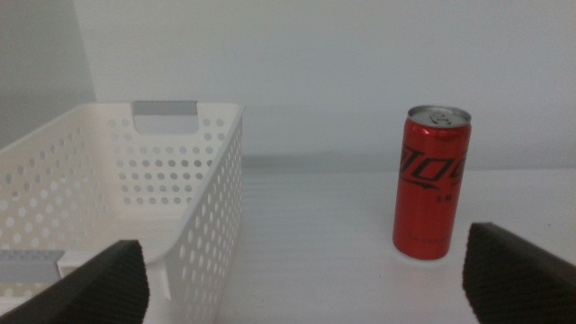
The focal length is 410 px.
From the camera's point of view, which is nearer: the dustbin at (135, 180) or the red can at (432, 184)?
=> the red can
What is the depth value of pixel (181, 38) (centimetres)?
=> around 54 cm
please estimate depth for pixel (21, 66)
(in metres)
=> around 0.55 m
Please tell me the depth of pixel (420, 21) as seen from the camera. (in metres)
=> around 0.54 m
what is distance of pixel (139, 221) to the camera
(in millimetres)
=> around 477 mm
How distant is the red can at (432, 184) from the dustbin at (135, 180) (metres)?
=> around 0.32 m
